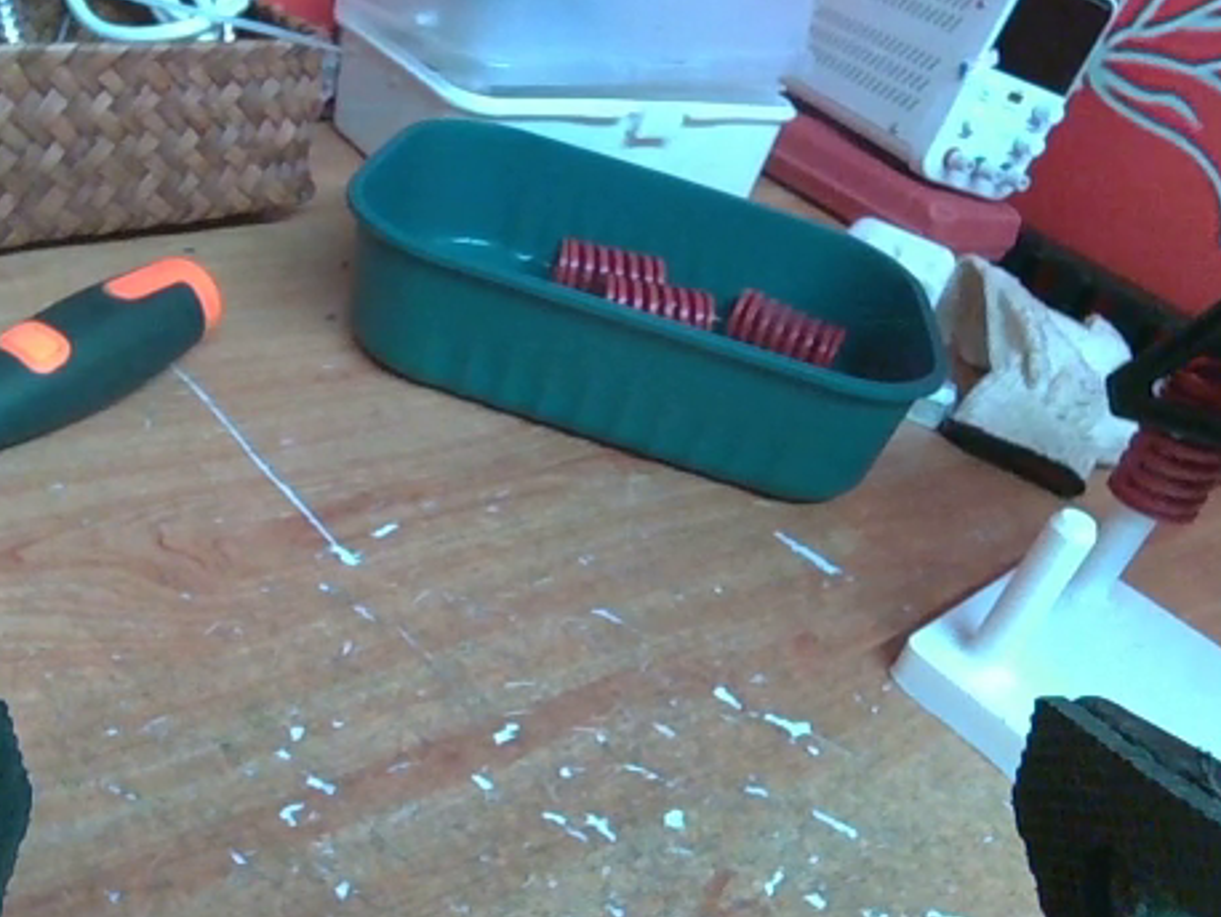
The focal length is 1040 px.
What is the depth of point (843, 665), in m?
0.339
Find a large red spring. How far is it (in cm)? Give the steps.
Location: (763, 321)
Edge pixels: (734, 309), (835, 353)
Apparent span = sqrt((835 - 734)**2 + (353 - 309)**2) = 110 px
True span ~ 5.0 cm
Depth = focal length * true span / apparent span = 1040 * 5.0 / 110 = 47.3 cm
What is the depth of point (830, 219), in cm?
72.0
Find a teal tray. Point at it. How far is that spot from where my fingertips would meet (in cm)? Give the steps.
Where the fingertips would meet: pixel (519, 751), depth ~ 9.5 cm
Teal tray: pixel (467, 206), depth ~ 51.8 cm
Ahead = object depth - fingertip depth = 51.8 - 9.5 = 42.3 cm
Right of the fingertips ~ -2.2 cm
Down from the fingertips ~ -12.3 cm
Total distance = sqrt(ahead**2 + right**2 + down**2) = sqrt(42.3**2 + (-2.2)**2 + (-12.3)**2) = 44.1 cm
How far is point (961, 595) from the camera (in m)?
0.386
